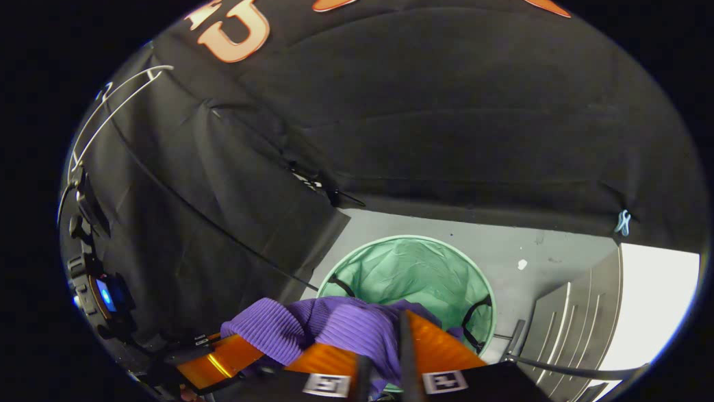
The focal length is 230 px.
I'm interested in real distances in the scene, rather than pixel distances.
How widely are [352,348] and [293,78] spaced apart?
77.5 centimetres

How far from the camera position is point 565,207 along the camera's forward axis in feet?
1.700

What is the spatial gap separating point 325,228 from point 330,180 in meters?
0.270

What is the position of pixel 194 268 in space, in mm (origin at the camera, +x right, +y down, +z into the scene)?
(-755, 316, 763)

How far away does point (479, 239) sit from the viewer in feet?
2.285

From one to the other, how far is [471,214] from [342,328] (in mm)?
826

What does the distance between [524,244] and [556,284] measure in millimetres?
208

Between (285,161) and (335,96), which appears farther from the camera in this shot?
(285,161)

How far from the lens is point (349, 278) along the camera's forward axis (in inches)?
17.37

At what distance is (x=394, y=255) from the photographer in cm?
46.4

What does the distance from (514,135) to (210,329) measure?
1.475 m

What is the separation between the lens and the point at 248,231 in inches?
38.42

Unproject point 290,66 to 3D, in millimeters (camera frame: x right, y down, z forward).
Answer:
(-219, -483, 553)

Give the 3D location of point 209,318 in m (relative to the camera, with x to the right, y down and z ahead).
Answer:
(-0.726, 0.590, 0.732)

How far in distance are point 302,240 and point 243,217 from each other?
0.322 metres

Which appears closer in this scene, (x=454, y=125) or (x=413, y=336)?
(x=413, y=336)

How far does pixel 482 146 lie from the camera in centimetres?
55.5

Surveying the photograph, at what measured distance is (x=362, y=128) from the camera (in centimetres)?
69.6

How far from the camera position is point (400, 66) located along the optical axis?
447mm

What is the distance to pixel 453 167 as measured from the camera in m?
0.672

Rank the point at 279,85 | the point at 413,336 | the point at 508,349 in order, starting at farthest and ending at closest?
the point at 279,85 > the point at 508,349 > the point at 413,336

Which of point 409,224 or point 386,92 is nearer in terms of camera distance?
point 386,92

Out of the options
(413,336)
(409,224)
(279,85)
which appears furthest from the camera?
(409,224)
